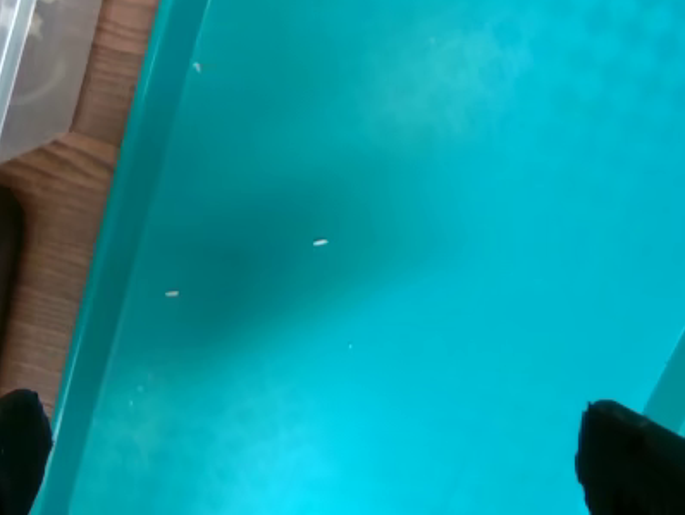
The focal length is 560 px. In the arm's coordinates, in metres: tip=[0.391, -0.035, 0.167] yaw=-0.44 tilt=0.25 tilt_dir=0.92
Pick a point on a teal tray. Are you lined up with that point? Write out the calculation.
Teal tray: pixel (522, 100)
Spot straight below the gripper: (293, 218)
Offset right in the image ≈ 0.103 m
Offset up in the image ≈ 0.054 m
Image right, in the arm's axes = (cos(yaw), sin(yaw)) = (cos(-0.44), sin(-0.44)) = (0.905, -0.426)
Image up, in the arm's axes = (-sin(yaw), cos(yaw)) = (0.426, 0.905)
Move = offset right * image right + offset up * image up = 0.103 * (0.905, -0.426) + 0.054 * (0.426, 0.905) = (0.116, 0.005) m
Goal = tip + move = (0.391, -0.035) + (0.116, 0.005) = (0.507, -0.030) m
Distance to move = sqrt(0.116^2 + 0.005^2) = 0.116 m
Lined up (within 0.02 m)? 0.116 >= 0.02, so no
